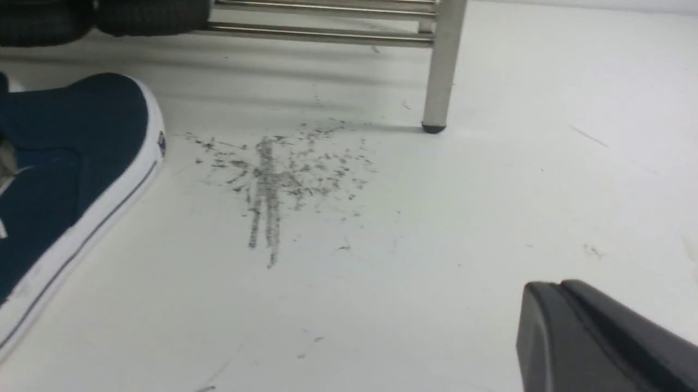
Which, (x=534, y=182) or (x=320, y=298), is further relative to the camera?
(x=534, y=182)

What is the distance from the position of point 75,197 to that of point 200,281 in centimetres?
9.7

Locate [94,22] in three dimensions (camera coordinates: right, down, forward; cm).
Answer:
(-19.8, -13.8, 38.4)

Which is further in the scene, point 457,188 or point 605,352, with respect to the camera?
point 457,188

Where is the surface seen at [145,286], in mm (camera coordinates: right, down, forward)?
(-117, 49, 284)

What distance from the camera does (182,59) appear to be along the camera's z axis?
20.17 inches

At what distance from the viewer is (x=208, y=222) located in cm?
32.7

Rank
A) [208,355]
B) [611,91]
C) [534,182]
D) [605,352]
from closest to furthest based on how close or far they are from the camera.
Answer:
[605,352] → [208,355] → [534,182] → [611,91]

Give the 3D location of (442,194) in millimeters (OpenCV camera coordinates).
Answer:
(67, -4, 357)

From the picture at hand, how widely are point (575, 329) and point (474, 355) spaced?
0.173 m

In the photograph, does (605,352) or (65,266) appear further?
(65,266)

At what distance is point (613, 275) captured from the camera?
0.301 metres

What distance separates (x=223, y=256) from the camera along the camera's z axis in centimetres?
30.4

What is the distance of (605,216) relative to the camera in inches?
13.54

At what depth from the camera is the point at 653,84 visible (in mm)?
504

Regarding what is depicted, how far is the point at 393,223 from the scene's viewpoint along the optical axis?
33.1cm

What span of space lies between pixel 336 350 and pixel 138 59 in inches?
15.61

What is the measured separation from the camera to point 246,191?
353 millimetres

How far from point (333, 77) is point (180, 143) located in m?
0.173

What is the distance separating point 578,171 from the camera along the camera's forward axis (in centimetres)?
38.4

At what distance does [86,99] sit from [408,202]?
25.5 cm

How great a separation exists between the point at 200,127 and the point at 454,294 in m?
0.255

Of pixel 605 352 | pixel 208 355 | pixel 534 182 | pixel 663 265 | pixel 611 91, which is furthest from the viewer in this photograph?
pixel 611 91
